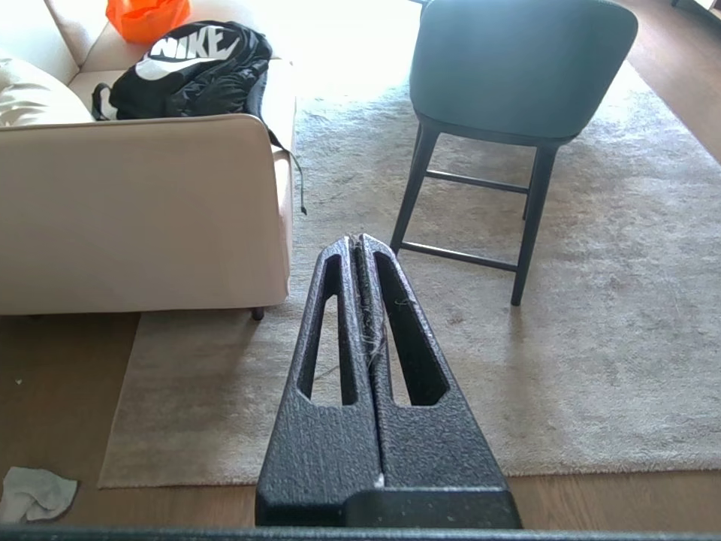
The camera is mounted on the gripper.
Of the black backpack near (187, 68) and the white cushion near (25, 93), which has the smaller depth?
Answer: white cushion
Compute the depth of the large grey-beige rug near (585, 353) in camera coordinates. Use inches.
Answer: 52.1
The dark green chair near (514, 68) is how far from the camera in inches?
Answer: 36.5
